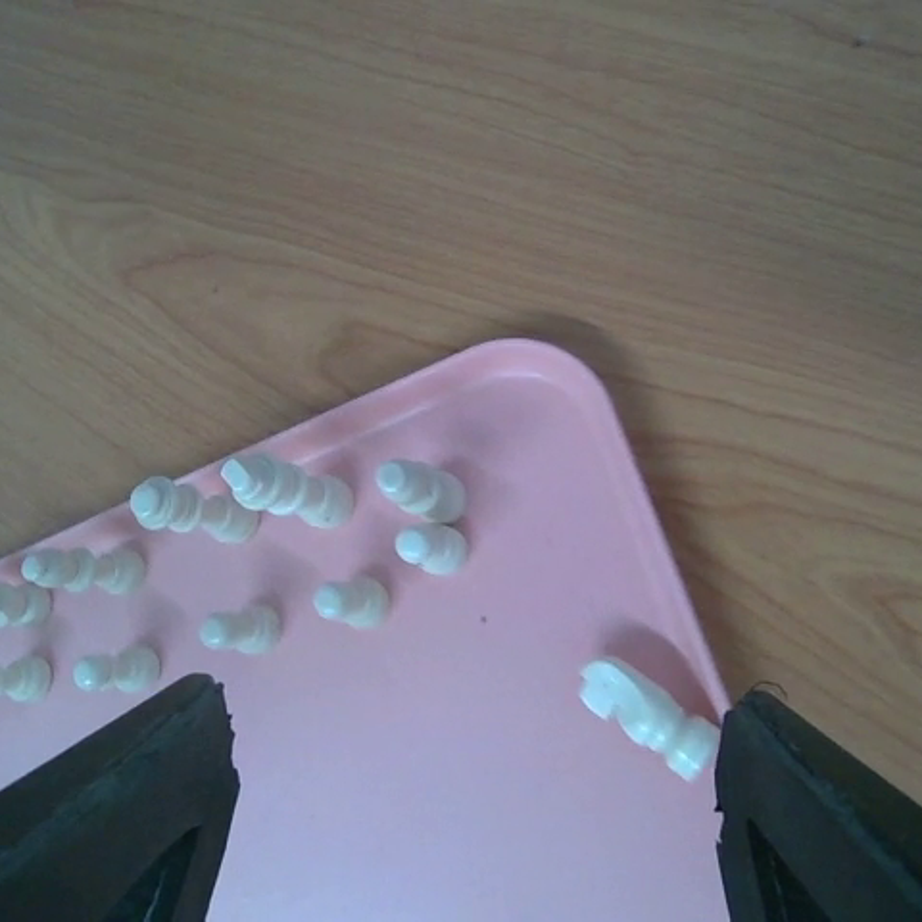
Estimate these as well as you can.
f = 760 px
Query: Would you need to slide right to line up with the pink tray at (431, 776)? (yes/no)
Result: no
Query: find the forward offset of the small cream pawn at (354, 604) from the fingertips along the approach axis
I need it in inches. Just the number.
Result: 4.4
Query: right of the claw: the small cream pawn at (354, 604)? (yes/no)
Result: no
Query: If the hand keeps moving straight where it points, how far until the fingertips are level with the pink tray in inches? Just the number.
Result: 3.5
Query: The pink tray relative to the end effector axis, up/down, as seen from the wrist camera in inches? Just the number. Positive means up.
Result: -4.4
